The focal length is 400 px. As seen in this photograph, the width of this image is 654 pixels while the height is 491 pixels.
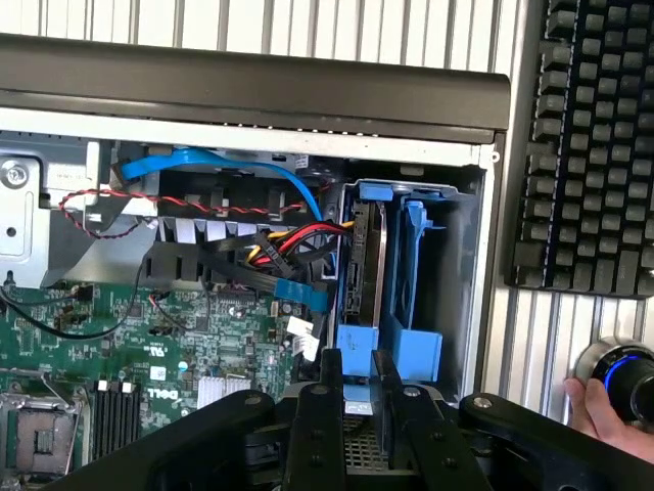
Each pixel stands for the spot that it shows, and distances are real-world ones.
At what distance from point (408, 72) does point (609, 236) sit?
0.26 m

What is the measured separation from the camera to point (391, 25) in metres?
0.36

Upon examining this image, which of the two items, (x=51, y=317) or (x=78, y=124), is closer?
(x=78, y=124)

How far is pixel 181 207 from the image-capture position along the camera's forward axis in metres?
0.26

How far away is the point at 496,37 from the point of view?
364 millimetres

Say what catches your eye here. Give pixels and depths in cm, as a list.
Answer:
- disk (367,269): 21.3 cm
- knob (613,394): 34.5 cm
- keyboard (594,142): 33.1 cm

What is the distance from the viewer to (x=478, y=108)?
0.19 metres

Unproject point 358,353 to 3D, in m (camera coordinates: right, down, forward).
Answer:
(0.017, 0.054, 0.211)

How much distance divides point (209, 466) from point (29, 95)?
7.76 inches

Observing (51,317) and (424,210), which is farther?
(51,317)

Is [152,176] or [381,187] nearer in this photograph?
[381,187]

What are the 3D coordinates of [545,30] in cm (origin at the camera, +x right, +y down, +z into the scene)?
(18.6, -18.7, 33.9)

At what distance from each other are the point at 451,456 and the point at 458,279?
0.555ft

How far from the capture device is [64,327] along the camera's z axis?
13.45 inches

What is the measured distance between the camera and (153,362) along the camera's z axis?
1.154 feet

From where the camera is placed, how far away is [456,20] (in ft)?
1.19

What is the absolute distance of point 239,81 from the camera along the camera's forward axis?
0.619 feet

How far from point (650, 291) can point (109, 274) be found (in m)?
0.47
